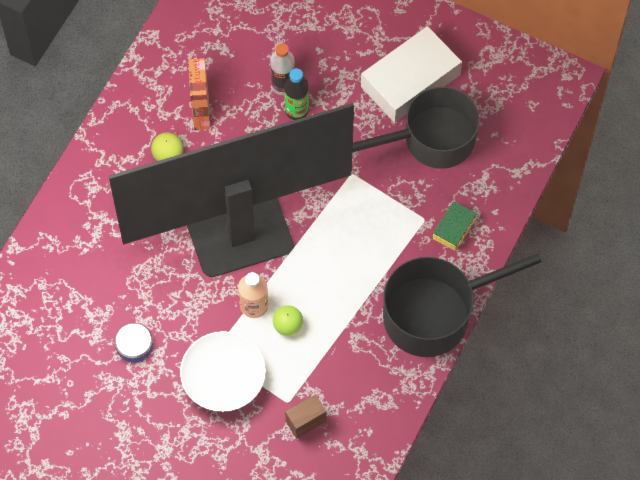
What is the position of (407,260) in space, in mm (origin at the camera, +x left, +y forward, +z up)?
(-201, 4592, -47)

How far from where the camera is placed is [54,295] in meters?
4.553

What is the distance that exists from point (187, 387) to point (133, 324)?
197 millimetres

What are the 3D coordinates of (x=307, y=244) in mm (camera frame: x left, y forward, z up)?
(29, 4607, -10)

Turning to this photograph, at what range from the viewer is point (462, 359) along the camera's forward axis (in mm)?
5494

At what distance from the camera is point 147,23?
4.850 metres

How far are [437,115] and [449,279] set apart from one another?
44.0 centimetres

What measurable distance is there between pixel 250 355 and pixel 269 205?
0.381 metres

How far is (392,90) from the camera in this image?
15.421 feet

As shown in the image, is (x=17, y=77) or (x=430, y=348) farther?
(x=17, y=77)

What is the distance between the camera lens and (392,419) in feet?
14.542

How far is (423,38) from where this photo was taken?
15.613ft

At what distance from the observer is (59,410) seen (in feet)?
14.563

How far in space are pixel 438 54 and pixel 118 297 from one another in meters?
0.955

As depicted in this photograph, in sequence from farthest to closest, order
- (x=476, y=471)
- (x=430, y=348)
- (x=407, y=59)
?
(x=476, y=471) > (x=407, y=59) > (x=430, y=348)

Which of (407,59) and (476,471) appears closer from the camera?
(407,59)

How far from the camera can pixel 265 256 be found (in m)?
4.583
